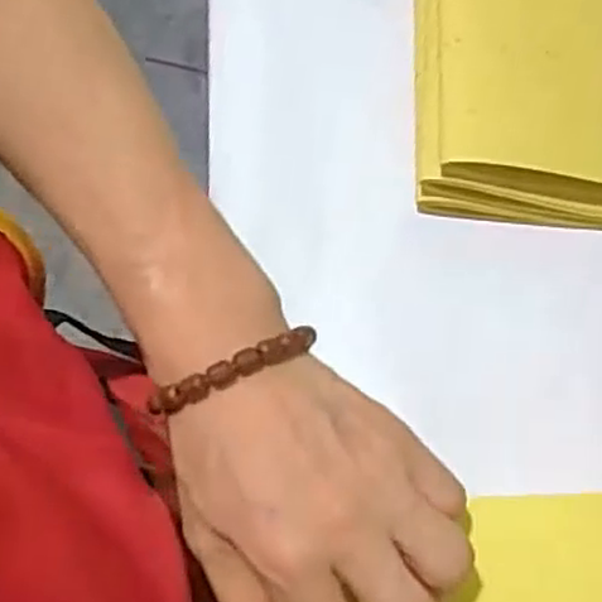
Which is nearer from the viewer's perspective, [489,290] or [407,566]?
[407,566]

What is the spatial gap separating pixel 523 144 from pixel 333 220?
5.26 inches

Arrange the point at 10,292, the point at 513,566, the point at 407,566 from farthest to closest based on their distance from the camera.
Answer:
1. the point at 513,566
2. the point at 407,566
3. the point at 10,292

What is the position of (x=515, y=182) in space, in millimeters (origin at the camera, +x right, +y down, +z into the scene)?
(111, -62, 458)

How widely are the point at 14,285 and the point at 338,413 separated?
11.2 cm

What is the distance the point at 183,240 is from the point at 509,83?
23.9 cm

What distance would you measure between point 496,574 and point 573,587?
29 millimetres

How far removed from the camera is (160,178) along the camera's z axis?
0.31 m

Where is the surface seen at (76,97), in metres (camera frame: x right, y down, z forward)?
(-0.079, -0.071, 0.306)

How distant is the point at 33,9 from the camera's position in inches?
11.96

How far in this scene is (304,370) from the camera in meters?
0.30

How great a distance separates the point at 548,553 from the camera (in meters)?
0.33

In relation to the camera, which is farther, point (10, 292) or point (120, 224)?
point (120, 224)

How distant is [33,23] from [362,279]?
0.28 m

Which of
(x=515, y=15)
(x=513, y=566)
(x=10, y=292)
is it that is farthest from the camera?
(x=515, y=15)

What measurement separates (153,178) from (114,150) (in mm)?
17

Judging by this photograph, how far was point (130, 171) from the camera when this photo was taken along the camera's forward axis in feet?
1.00

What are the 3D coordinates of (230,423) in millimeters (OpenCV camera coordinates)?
(-23, 39, 285)

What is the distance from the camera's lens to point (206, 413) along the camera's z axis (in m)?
0.29

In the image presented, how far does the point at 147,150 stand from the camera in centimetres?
30.8

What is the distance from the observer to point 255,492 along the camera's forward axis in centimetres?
27.5

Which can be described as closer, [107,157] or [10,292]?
[10,292]

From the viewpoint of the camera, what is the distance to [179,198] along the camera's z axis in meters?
0.30
